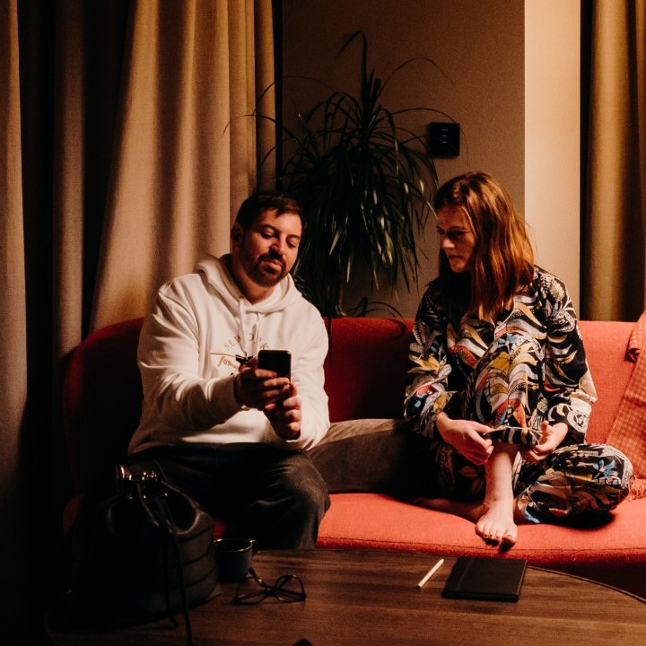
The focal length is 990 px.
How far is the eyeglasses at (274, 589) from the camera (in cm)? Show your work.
Edges: (235, 586), (306, 586)
Real span ≈ 10.2 cm
Span in the image = 306 − 235 = 71 px
Depth = focal length × real span ÷ span in the image = 990 × 10.2 ÷ 71 = 142.2 cm
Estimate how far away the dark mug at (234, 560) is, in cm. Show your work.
Edges: (234, 538), (234, 583)
Real span ≈ 6.7 cm
Span in the image = 583 − 538 = 45 px
Depth = focal length × real span ÷ span in the image = 990 × 6.7 ÷ 45 = 147.4 cm
